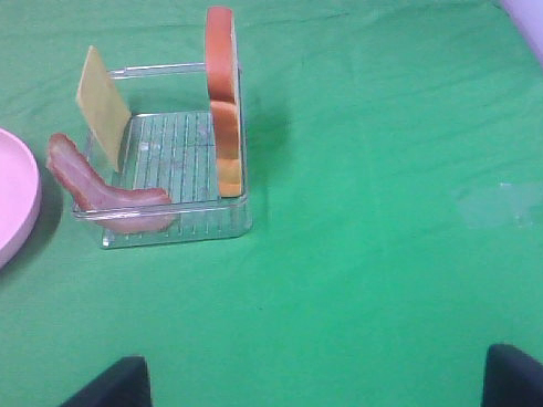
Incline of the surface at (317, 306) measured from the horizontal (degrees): 0
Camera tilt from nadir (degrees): 43
